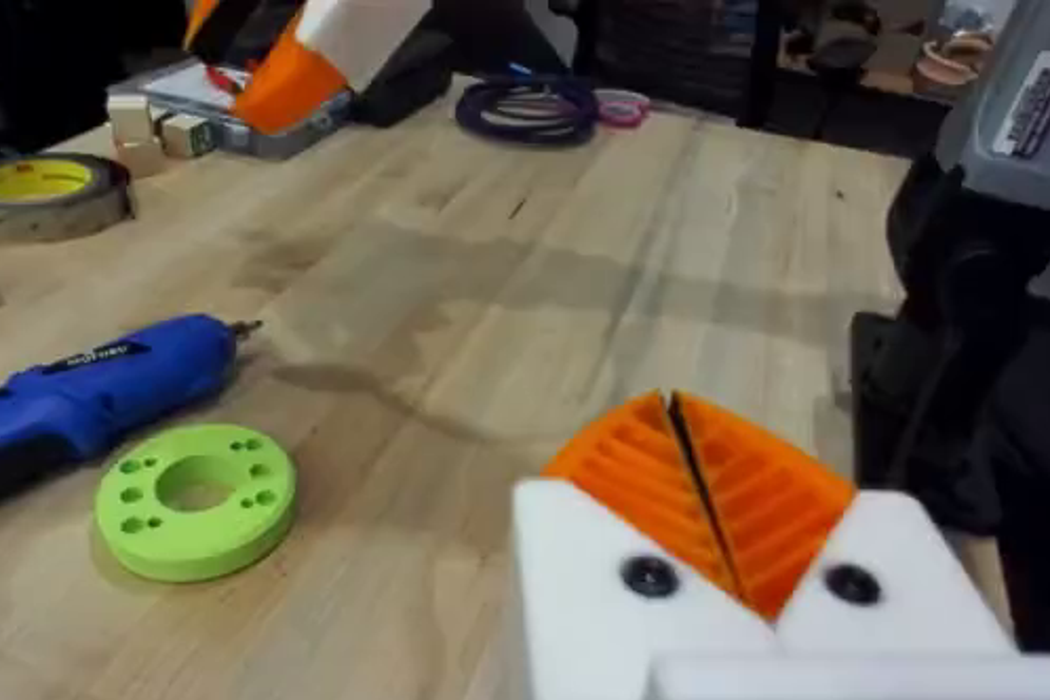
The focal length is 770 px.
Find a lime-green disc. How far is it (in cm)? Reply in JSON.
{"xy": [182, 538], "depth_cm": 33.3}
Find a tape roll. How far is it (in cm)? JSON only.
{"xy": [36, 199], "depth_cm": 55.1}
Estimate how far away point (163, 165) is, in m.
0.67
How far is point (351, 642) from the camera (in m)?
0.32
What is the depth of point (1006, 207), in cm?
35.5
